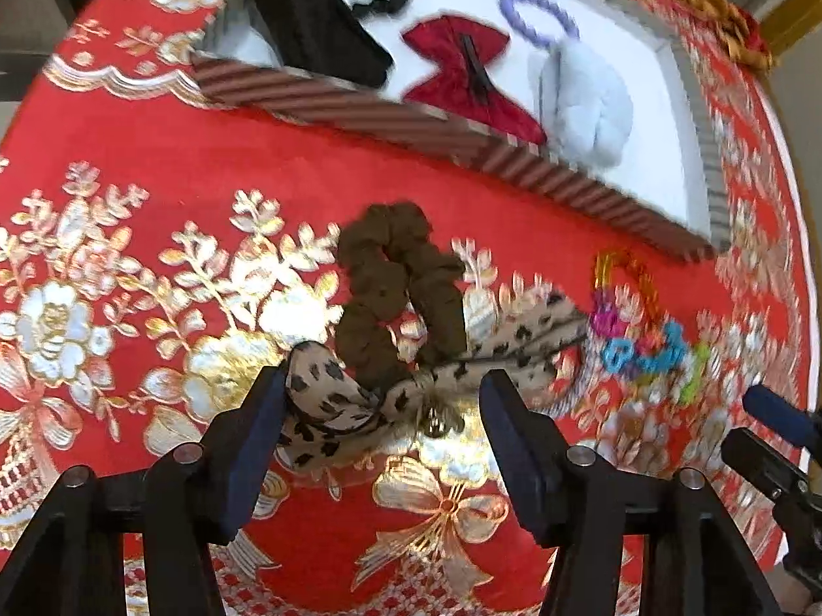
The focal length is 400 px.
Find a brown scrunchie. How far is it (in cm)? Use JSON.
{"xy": [394, 292], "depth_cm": 15.8}
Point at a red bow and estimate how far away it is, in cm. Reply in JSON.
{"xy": [466, 64], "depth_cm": 19.3}
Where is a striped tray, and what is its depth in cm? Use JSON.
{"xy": [322, 100], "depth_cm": 16.9}
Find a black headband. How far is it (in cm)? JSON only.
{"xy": [315, 18], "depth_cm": 16.2}
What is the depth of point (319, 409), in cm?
12.8
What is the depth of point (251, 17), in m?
0.192
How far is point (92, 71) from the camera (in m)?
0.172
